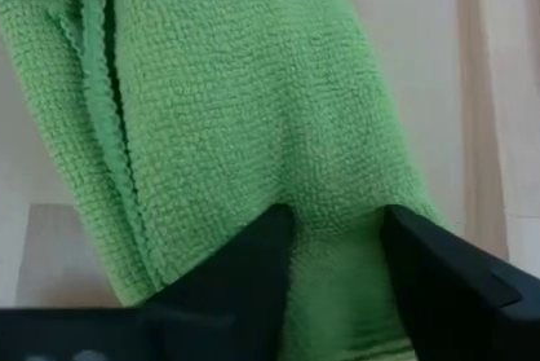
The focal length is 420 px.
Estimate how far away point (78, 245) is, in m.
0.10
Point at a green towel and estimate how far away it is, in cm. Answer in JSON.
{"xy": [208, 100], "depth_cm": 10.1}
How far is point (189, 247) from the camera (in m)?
0.10
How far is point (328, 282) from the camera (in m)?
0.10
